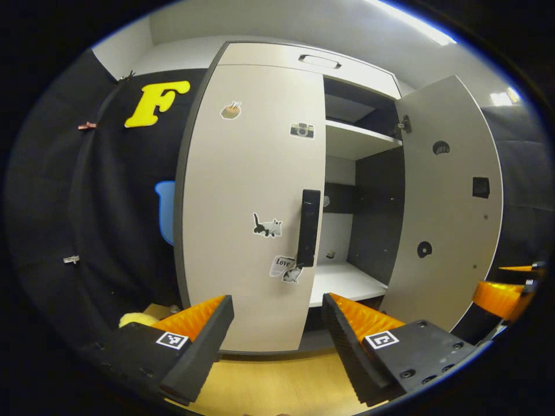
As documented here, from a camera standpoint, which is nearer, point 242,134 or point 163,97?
point 242,134

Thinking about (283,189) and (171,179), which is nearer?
(283,189)

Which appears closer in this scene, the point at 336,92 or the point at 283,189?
the point at 283,189

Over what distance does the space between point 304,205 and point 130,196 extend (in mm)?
735

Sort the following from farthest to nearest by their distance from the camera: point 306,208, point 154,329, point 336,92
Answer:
1. point 336,92
2. point 306,208
3. point 154,329

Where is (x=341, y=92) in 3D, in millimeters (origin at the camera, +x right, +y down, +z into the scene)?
(182, -371, 405)

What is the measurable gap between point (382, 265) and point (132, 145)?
1.071m

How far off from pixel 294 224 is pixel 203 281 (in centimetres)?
21.2

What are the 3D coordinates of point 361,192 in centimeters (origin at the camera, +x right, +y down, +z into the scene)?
(29.8, -6.2, 60.5)

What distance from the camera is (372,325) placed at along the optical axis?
0.080 metres

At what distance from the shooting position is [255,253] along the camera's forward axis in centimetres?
31.8

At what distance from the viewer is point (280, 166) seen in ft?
1.038

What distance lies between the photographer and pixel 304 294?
13.32 inches

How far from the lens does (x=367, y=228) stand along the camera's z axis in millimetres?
561

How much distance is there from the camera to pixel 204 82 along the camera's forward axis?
0.934 feet

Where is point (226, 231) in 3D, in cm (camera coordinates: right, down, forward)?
(-8.8, 4.7, 30.8)

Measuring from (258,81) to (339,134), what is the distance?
0.245m

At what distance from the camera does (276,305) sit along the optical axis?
33.3 cm

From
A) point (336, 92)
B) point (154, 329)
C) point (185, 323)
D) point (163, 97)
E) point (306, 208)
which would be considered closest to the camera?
point (154, 329)

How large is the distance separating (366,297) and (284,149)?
1.471 feet

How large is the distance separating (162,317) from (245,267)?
2.281 feet

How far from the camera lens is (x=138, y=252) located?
62.6 cm

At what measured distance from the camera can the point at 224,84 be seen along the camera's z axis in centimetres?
29.2
